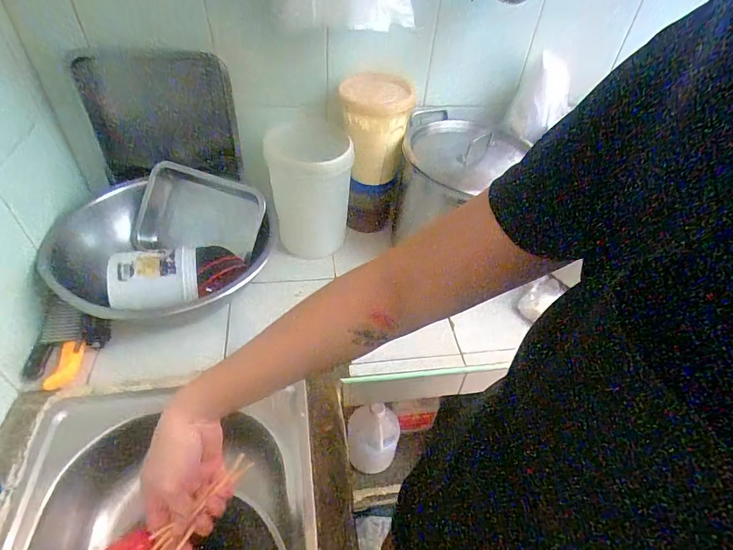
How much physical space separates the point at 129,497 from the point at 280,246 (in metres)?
0.49

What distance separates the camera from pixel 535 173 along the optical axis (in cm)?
31.1

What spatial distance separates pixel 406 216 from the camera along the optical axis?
0.95 m

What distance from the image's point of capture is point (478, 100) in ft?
2.95

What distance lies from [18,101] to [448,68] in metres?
0.77

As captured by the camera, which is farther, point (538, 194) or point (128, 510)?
point (128, 510)

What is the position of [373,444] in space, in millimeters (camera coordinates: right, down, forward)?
(20, 483, 1193)

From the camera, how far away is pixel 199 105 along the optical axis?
31.31 inches

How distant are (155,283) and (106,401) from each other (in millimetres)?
191

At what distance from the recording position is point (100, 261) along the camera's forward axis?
761mm

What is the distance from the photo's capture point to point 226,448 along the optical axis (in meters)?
0.61

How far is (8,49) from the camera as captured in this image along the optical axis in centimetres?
68.2

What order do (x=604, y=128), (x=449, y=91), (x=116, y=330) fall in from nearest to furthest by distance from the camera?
(x=604, y=128)
(x=116, y=330)
(x=449, y=91)

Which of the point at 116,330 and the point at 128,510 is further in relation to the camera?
the point at 116,330

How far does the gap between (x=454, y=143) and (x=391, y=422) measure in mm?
792

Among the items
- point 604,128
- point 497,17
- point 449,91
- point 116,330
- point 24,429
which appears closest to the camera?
point 604,128

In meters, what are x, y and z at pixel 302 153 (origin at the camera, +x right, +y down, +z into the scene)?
(-0.149, -0.281, 0.969)

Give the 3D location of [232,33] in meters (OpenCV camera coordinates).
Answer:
(-0.239, -0.432, 0.752)

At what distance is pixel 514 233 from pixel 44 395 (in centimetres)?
70.1

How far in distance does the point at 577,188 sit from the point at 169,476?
0.44 m

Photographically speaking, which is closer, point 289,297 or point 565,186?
point 565,186

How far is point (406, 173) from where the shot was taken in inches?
33.27

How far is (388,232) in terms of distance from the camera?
0.98 m
